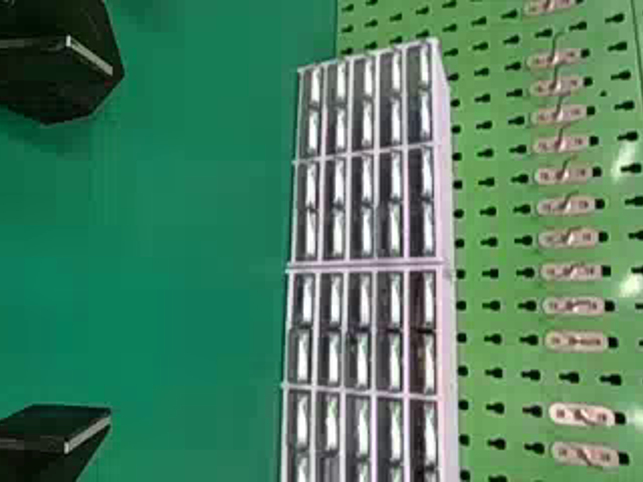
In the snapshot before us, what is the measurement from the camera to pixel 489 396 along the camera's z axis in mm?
633

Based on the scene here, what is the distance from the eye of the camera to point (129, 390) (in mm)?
369

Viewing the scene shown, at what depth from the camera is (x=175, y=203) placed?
1.421ft

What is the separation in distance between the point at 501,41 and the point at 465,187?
0.266m

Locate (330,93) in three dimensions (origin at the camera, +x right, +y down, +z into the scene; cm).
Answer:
(1.4, -22.7, 66.7)

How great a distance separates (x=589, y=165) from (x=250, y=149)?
0.501 meters

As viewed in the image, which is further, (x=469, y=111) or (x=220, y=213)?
(x=469, y=111)

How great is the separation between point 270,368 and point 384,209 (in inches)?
10.50

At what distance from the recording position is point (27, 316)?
0.292 metres

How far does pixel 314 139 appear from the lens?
0.658 meters

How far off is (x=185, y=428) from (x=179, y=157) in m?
0.273

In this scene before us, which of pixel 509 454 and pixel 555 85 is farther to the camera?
pixel 555 85

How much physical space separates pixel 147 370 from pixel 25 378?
111 mm

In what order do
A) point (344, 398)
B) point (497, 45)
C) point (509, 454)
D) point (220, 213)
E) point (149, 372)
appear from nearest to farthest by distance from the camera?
point (149, 372), point (220, 213), point (344, 398), point (509, 454), point (497, 45)

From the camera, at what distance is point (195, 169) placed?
0.464m

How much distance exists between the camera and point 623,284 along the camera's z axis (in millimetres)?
597

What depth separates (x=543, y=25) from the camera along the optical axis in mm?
715

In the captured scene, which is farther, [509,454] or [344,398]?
[509,454]

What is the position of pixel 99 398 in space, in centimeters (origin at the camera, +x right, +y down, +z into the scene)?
(-17.6, 12.5, 34.1)

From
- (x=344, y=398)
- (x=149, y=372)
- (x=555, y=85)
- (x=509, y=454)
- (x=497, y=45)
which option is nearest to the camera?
(x=149, y=372)

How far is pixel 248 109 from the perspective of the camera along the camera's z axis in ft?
1.860

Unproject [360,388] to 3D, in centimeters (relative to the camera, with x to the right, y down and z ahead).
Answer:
(5.0, 19.0, 55.5)

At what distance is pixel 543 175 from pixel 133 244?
59.4 cm
